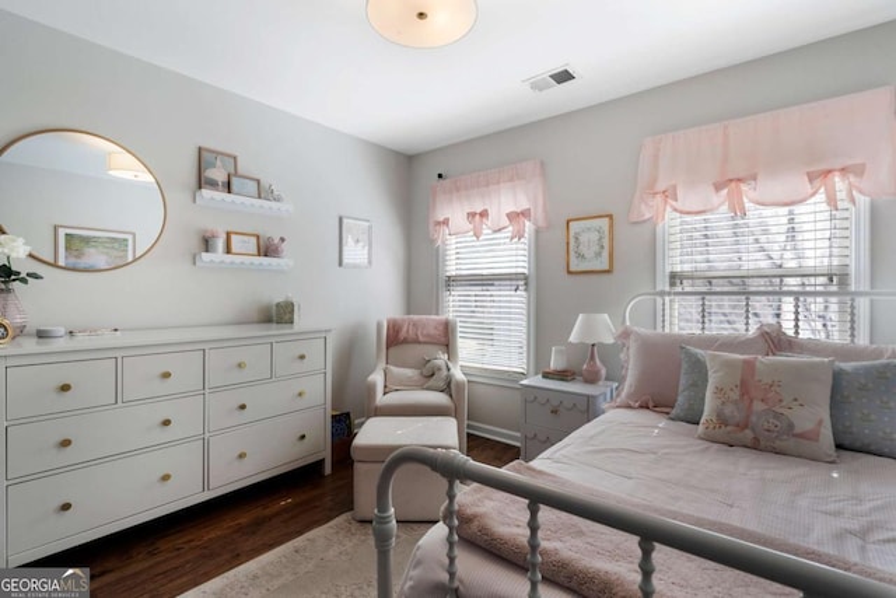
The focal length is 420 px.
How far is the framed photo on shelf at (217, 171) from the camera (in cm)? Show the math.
Endpoints: (217, 150), (217, 191)
Real size ≈ 26.5 cm
Size in pixels = 191 - 150 = 41 px
Depth = focal length × real size / size in pixels = 420 × 26.5 / 41 = 271.5 cm
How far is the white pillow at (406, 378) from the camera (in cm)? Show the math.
Endpoints: (384, 380), (428, 379)
Real size ≈ 32.0 cm
Size in pixels = √((428 - 384)² + (380 - 379)²) = 44 px
Depth = focal length × real size / size in pixels = 420 × 32.0 / 44 = 305.5 cm
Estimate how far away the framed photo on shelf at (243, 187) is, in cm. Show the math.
Endpoints: (228, 182), (261, 189)
Real size ≈ 22.5 cm
Size in pixels = √((261 - 228)² + (189 - 182)²) = 34 px
Depth = focal length × real size / size in pixels = 420 × 22.5 / 34 = 277.9 cm
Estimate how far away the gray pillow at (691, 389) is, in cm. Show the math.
Endpoints: (696, 348), (684, 422)
Real size ≈ 33.9 cm
Size in pixels = √((696 - 684)² + (422 - 348)²) = 75 px
Depth = focal length × real size / size in pixels = 420 × 33.9 / 75 = 189.8 cm
